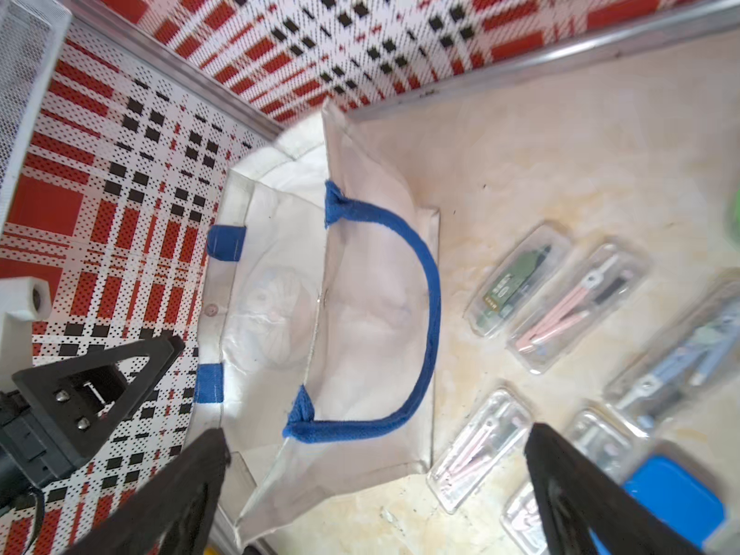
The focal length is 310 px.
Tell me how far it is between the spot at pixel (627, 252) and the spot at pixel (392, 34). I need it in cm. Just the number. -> 39.7
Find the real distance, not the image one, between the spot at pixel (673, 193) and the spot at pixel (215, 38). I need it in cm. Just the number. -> 64.6
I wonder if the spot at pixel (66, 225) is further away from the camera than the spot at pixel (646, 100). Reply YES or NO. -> YES
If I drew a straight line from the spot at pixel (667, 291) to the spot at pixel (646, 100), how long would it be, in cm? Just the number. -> 18.6
